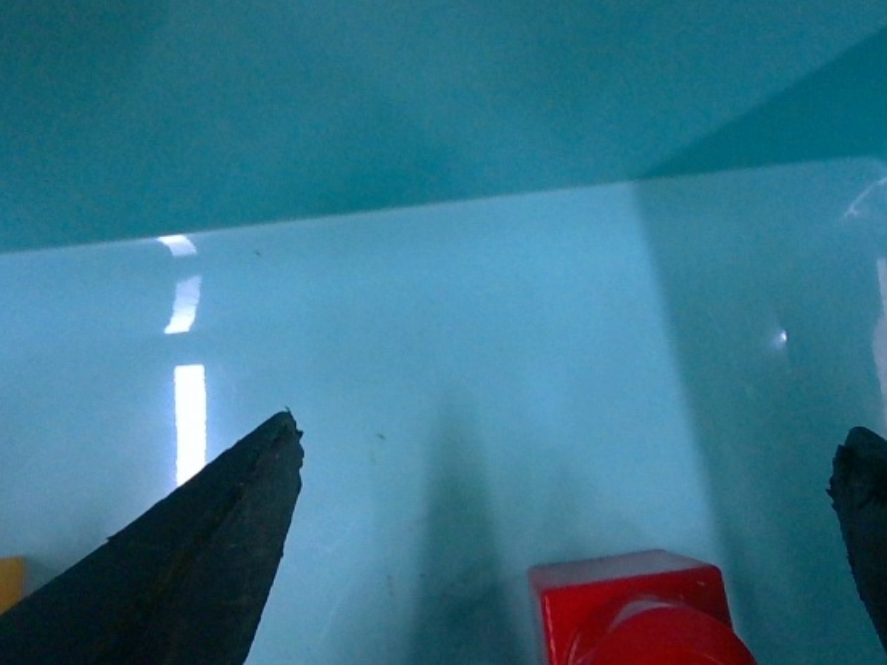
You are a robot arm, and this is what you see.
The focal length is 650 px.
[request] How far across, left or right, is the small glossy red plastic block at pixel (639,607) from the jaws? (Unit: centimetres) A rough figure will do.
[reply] 1 centimetre right to line up with the small glossy red plastic block at pixel (639,607).
